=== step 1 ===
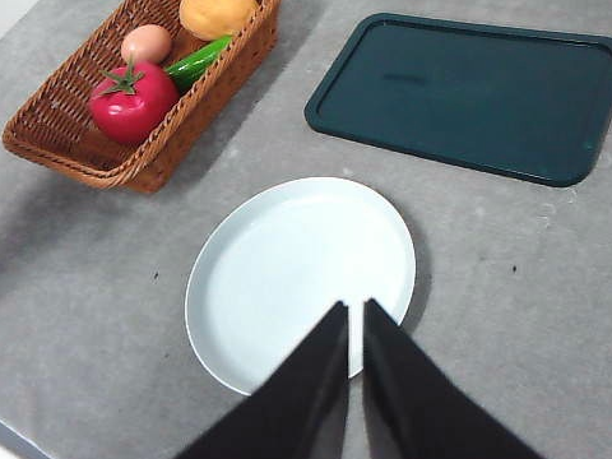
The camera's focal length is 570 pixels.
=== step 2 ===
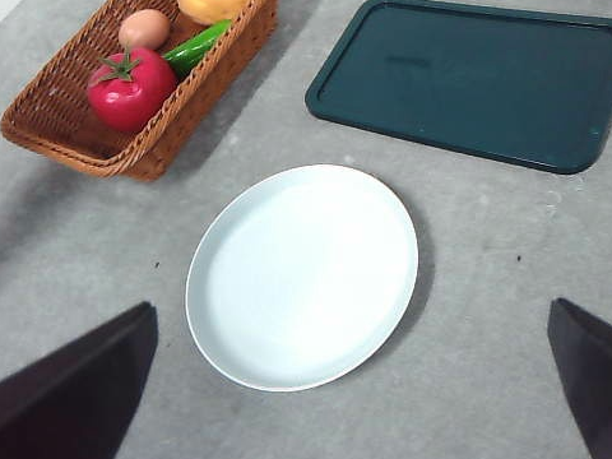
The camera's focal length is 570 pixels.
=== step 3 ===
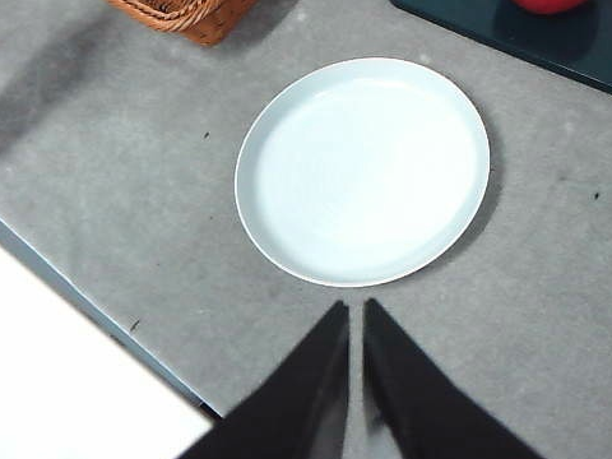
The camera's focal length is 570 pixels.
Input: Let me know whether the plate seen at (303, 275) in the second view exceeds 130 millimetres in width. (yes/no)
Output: yes
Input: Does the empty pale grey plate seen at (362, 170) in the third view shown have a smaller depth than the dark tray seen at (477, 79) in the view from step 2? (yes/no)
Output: yes
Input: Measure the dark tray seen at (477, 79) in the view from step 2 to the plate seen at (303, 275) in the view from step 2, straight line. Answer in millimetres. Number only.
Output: 231
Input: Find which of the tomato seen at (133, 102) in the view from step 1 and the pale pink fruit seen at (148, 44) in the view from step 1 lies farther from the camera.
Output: pale pink fruit
